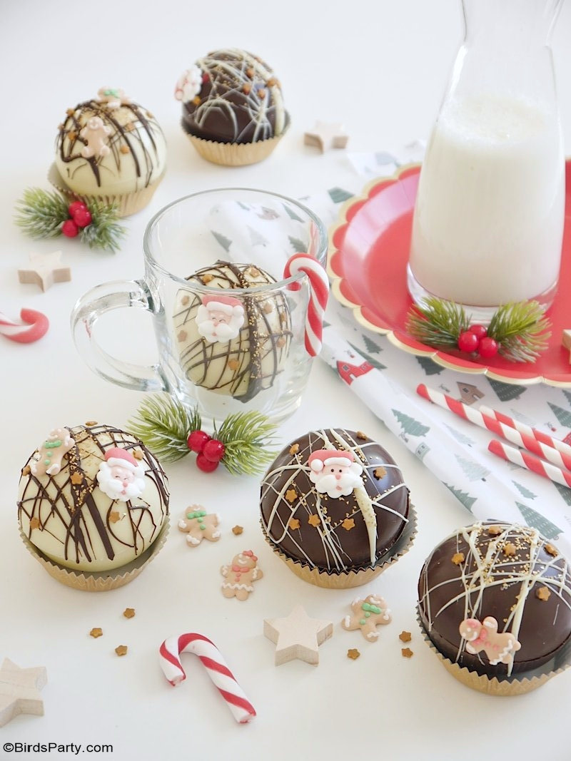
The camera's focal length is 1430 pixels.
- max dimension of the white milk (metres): 0.111
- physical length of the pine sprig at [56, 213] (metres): 0.068
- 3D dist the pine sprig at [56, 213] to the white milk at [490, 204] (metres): 0.276
